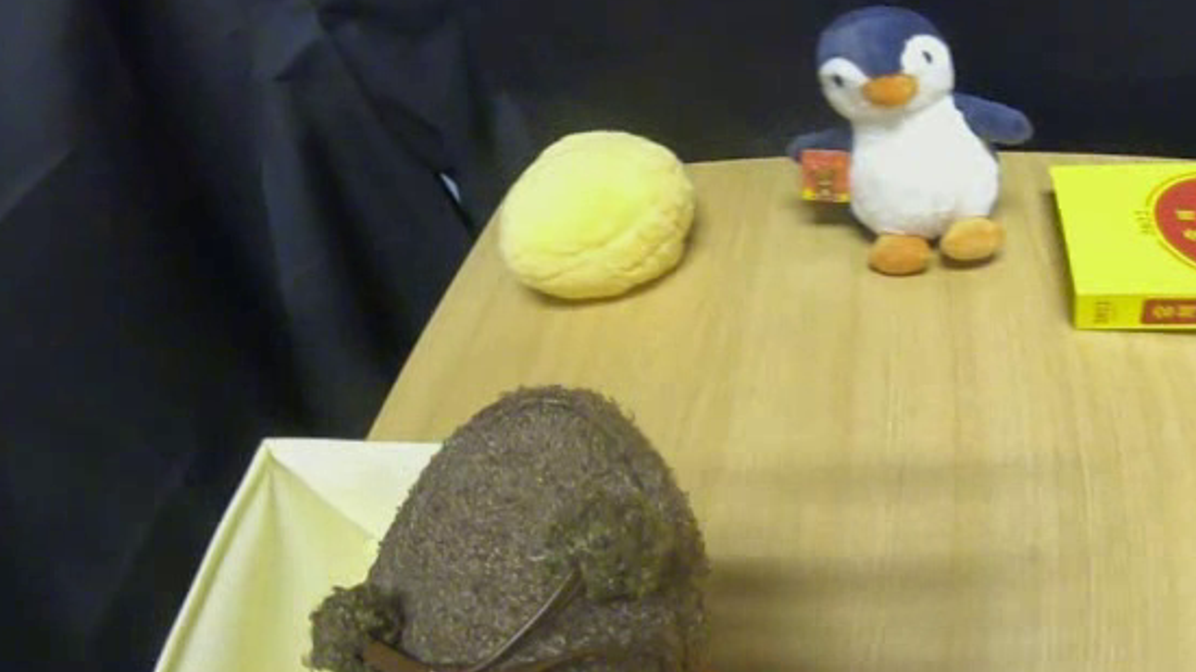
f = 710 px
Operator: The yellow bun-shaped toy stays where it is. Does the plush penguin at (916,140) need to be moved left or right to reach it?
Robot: Left.
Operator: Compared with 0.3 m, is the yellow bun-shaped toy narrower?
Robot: Yes.
